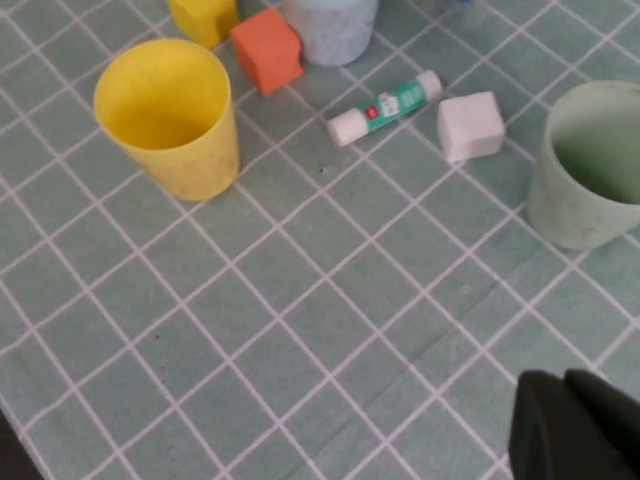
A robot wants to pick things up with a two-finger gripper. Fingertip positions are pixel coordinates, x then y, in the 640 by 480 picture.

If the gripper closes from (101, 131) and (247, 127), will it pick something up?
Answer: Yes

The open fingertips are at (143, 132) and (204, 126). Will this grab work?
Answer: No

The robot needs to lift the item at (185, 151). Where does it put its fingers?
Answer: [[103, 149], [243, 95]]

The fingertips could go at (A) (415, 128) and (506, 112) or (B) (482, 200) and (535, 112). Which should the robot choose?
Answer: A

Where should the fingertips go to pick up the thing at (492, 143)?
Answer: [[427, 173], [501, 98]]

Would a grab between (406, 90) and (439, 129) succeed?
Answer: No

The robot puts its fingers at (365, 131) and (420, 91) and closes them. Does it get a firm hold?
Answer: No

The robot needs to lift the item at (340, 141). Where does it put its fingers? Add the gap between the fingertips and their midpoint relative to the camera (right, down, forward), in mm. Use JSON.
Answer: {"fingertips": [[371, 94], [400, 135]], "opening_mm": 39, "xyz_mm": [51, -94, 426]}

